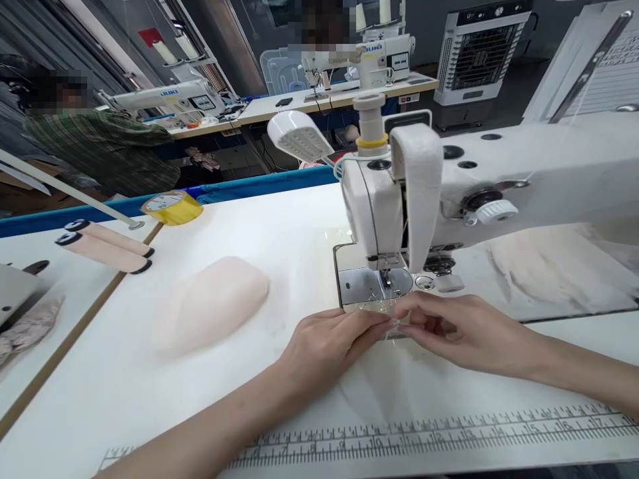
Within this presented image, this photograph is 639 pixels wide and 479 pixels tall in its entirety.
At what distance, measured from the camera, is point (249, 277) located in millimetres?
296

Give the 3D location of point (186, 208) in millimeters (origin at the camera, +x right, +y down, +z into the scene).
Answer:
(-279, -87, 488)

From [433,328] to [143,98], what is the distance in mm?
1712

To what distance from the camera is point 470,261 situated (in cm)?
27.3

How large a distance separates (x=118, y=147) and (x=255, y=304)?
1.271 m

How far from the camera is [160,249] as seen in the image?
0.460m

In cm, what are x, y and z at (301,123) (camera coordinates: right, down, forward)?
(-0.9, -8.3, 11.7)

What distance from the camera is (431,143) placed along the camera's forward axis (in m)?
0.067

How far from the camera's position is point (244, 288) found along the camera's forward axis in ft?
0.939

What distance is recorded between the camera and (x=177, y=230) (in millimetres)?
492

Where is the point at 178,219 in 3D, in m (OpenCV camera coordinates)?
(-0.303, -0.057, 0.500)

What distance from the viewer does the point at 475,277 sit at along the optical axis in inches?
10.07

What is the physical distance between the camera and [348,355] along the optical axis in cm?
18.7

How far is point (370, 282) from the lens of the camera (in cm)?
28.5
